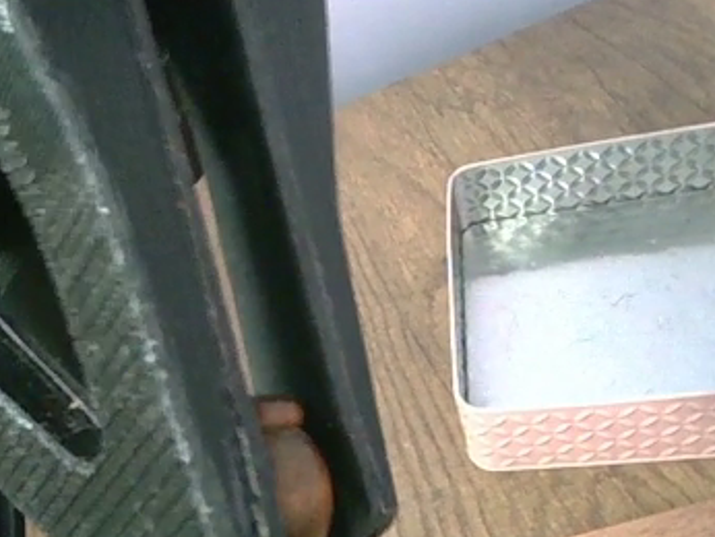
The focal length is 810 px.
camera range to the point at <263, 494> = 6.1 centimetres
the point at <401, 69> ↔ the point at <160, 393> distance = 68.7 centimetres
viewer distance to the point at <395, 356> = 45.2 centimetres
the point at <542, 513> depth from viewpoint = 36.7 centimetres
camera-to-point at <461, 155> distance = 56.3 centimetres
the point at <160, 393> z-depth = 6.0 centimetres
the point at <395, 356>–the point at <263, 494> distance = 39.3 centimetres
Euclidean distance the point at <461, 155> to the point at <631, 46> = 15.1 centimetres
